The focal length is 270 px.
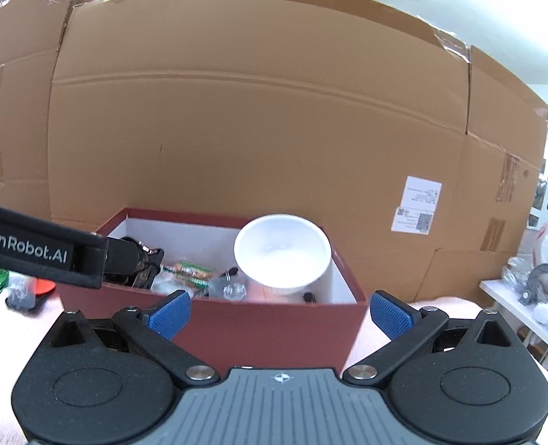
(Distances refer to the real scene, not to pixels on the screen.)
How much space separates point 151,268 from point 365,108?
33.8 cm

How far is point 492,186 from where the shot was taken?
40.8 cm

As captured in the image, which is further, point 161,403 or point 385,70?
point 385,70

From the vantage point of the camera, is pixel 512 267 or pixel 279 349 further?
pixel 512 267

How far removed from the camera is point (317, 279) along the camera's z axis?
32.7cm

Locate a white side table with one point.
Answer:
(525, 319)

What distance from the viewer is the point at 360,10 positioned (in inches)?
11.58

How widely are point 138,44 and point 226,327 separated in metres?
0.36

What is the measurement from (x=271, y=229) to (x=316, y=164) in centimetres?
10.6

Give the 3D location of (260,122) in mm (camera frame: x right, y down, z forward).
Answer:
(-18, -127, 337)

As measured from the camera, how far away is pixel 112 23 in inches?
10.44

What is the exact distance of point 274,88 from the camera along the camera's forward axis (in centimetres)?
32.3

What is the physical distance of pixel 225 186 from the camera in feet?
1.19

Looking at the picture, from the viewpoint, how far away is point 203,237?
374mm

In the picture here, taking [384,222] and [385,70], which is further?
[384,222]

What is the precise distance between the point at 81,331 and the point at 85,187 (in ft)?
1.20

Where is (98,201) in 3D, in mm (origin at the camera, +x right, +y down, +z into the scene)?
(-260, -32, 349)

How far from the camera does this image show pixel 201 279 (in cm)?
32.0
